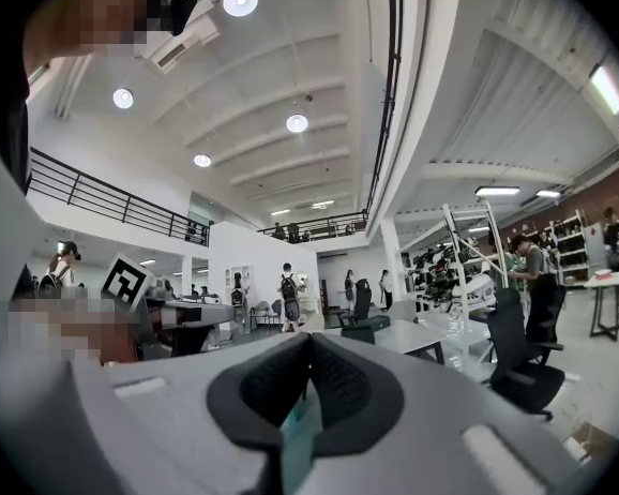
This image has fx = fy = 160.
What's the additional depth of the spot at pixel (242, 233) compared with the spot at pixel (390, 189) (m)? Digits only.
2.68
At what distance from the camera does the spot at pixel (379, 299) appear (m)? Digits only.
5.89
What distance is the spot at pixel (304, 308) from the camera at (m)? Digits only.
3.92
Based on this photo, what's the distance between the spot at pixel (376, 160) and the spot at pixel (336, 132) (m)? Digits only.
2.96
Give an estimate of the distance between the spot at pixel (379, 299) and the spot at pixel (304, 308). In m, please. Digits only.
3.54
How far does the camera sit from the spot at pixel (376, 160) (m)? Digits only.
3.33
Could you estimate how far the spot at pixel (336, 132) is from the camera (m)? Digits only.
5.20
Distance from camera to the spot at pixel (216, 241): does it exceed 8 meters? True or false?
False
